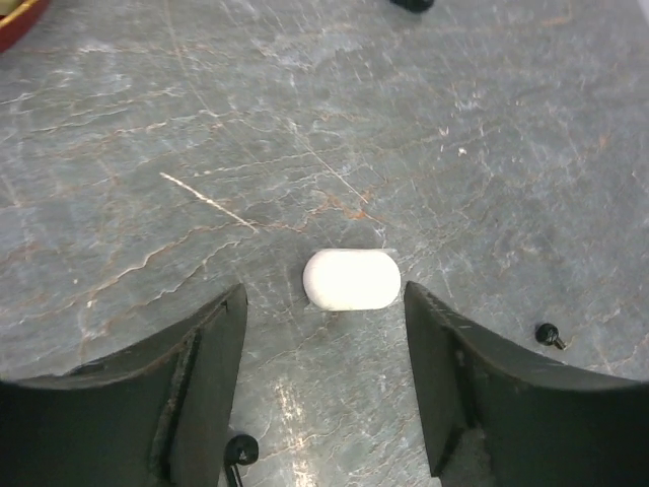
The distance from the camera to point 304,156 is 11.5 in.
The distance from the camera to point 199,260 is 9.4 in.
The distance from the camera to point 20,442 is 1.8 in.
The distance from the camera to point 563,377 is 2.8 in.
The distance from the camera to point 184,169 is 9.9 in.
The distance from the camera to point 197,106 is 10.6 in.
